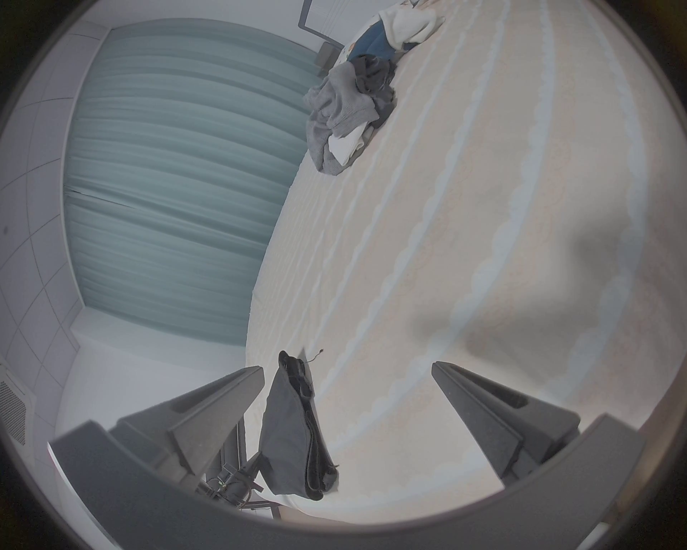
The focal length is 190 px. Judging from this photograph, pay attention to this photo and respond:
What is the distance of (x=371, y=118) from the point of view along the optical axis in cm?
25.0

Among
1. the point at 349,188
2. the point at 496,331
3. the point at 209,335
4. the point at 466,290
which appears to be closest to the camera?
the point at 496,331

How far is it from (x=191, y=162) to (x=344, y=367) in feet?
5.81

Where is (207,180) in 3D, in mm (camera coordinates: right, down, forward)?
(-1093, -768, 1191)

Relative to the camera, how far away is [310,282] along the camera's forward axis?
0.36 metres

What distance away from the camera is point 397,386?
0.14 meters

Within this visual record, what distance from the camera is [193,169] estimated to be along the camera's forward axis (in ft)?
3.60

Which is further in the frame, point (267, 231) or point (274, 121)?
point (267, 231)

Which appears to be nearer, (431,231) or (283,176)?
(431,231)

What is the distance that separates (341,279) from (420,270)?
0.13 metres

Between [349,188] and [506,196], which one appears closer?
[506,196]

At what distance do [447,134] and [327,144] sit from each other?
0.29 meters

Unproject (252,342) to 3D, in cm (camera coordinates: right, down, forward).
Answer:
(-48.9, 35.7, 90.8)

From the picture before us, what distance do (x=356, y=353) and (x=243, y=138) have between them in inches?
64.77

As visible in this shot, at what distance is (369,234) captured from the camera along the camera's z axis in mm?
231

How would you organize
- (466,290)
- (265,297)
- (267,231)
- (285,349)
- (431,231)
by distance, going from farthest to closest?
1. (267,231)
2. (265,297)
3. (285,349)
4. (431,231)
5. (466,290)

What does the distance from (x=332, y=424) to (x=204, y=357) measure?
265.7cm

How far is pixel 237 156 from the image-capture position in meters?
1.17

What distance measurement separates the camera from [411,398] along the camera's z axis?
4.82 inches

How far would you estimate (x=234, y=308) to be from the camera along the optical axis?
1.96 m

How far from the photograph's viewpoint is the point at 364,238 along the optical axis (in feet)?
0.78

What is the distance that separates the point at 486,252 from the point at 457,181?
71 mm

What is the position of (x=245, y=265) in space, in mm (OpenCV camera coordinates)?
(-972, -97, 1717)
